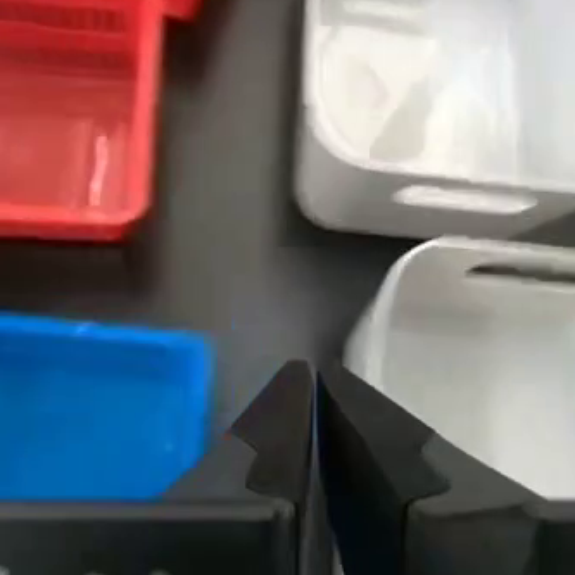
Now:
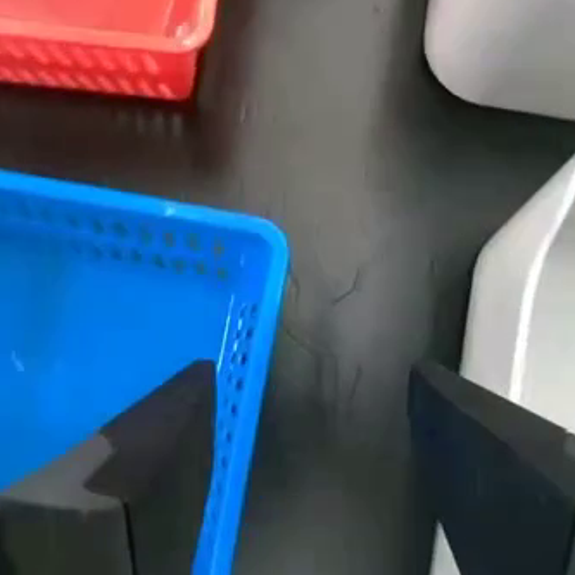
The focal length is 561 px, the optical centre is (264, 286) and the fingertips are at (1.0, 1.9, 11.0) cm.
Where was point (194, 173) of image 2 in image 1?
[130, 293]
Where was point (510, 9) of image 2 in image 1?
[342, 183]
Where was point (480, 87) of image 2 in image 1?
[338, 220]
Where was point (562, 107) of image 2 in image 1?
[392, 231]
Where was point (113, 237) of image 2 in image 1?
[71, 350]
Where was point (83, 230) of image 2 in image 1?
[45, 351]
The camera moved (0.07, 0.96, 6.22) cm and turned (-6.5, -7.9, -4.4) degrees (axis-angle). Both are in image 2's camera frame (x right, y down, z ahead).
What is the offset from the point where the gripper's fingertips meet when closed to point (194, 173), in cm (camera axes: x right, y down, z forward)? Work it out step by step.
Match in image 1: (130, 293)
Lens distortion: small
Without the rotation = (130, 293) rotated by (6.5, 7.9, 4.4) degrees = (211, 222)
Disparity in y = 222 - 173 = 49 px
Pixels from centre = 222 - 286 = -64 px
Depth = (focal length * move down - pixels from centre * move ahead) / disparity = (561 * 0.96 - (-64) * 6.22) / 49 = (538.56 - (-398.08)) / 49 = 936.64 / 49 = 19.1 cm
Right of the camera = (x - centre x) * depth / focal length = (194 - 264) * 19.1 / 561 = -2.4 cm
Down from the camera = (y - centre y) * depth / focal length = (173 - 286) * 19.1 / 561 = -3.8 cm
From the fingertips = (right, down, depth) - fingertips = (-2.4, -3.8, 19.1) - (1.0, 1.9, 11.0) = (-3.4, -5.7, 8.1) cm
Is that point where the fingertips would close? no
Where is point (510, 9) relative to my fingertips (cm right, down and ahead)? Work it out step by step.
Match in image 1: (342, 183)
Lens distortion: small
Without the rotation = (342, 183) rotated by (6.5, 7.9, 4.4) degrees = (437, 121)
Disparity in y = 121 - 9 = 112 px
Pixels from centre = 121 - 286 = -165 px
Depth = (focal length * move down - pixels from centre * move ahead) / disparity = (561 * 0.96 - (-165) * 6.22) / 112 = (538.56 - (-1026.3)) / 112 = 1564.86 / 112 = 14.0 cm
Right of the camera = (x - centre x) * depth / focal length = (510 - 264) * 14.0 / 561 = 6.1 cm
Down from the camera = (y - centre y) * depth / focal length = (9 - 286) * 14.0 / 561 = -6.9 cm
From the fingertips = (right, down, depth) - fingertips = (6.1, -6.9, 14.0) - (1.0, 1.9, 11.0) = (5.1, -8.8, 3.0) cm
Is that point where the fingertips would close? no
